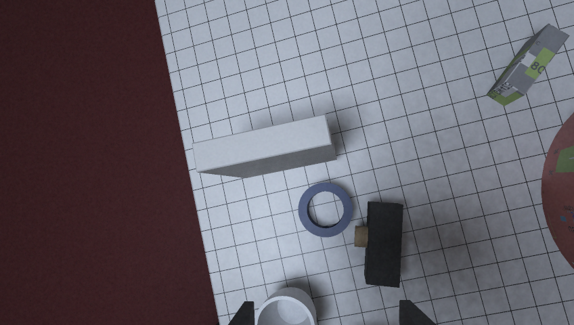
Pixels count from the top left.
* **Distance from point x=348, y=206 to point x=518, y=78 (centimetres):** 16.6
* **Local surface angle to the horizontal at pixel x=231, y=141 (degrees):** 0
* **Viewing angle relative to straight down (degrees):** 10
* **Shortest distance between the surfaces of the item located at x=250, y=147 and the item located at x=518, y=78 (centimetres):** 13.9
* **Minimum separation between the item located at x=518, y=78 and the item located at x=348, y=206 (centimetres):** 14.9
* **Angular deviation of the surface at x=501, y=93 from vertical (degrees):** 0
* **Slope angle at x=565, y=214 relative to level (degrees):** 86
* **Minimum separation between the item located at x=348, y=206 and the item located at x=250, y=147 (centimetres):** 1.8
